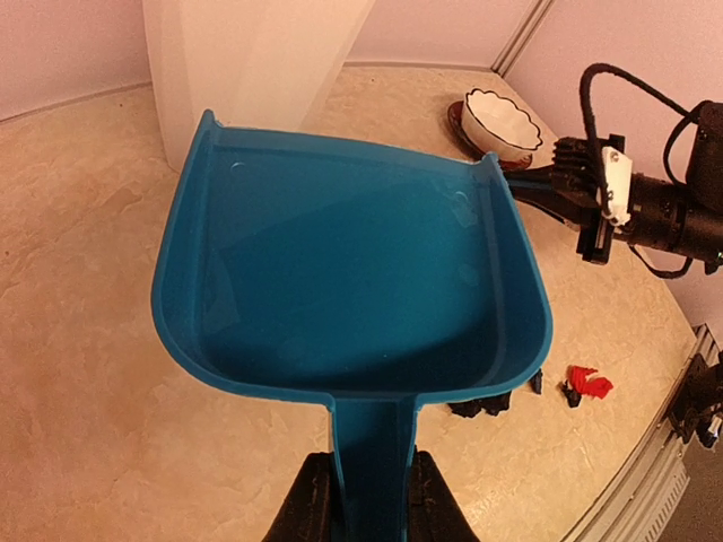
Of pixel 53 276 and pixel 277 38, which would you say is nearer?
pixel 277 38

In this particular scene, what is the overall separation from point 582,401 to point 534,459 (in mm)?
108

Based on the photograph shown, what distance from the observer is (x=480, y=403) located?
0.357 meters

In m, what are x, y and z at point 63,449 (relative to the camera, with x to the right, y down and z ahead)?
(-0.231, 0.138, 0.227)

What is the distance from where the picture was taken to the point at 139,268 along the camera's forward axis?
325 millimetres

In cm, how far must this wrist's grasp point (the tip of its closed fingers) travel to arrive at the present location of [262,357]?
4.3

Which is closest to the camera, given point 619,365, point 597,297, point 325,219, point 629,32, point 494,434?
point 325,219

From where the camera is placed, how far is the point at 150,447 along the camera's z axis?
255mm

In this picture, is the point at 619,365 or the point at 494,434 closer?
the point at 494,434

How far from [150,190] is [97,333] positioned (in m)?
0.161

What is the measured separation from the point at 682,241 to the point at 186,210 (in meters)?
0.334

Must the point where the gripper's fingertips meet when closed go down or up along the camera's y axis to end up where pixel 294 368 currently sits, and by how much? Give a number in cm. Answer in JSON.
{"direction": "up", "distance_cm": 2.3}

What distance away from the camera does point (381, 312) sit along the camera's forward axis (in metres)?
0.126

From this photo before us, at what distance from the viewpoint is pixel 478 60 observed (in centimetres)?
78.6

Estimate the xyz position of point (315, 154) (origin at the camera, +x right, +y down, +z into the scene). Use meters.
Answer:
(-0.018, -0.045, 0.150)

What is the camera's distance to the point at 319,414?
313 millimetres

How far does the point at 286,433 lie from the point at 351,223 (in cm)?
22.3

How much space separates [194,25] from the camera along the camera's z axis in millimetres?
221

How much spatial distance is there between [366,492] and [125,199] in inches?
15.18

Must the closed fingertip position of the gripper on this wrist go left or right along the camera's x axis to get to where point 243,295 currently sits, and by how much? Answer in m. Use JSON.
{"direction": "left", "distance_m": 0.038}

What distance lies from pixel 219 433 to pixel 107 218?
23.3 centimetres

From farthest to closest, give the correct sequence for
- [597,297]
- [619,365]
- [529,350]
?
1. [597,297]
2. [619,365]
3. [529,350]

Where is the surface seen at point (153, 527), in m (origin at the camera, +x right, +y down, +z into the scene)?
(-0.155, 0.189, 0.224)

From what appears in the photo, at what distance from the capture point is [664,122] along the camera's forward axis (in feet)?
1.865

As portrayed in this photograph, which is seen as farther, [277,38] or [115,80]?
[115,80]

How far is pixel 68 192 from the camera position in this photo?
334 millimetres

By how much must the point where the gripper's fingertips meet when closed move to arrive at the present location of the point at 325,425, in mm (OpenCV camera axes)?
(-31, 75, 216)
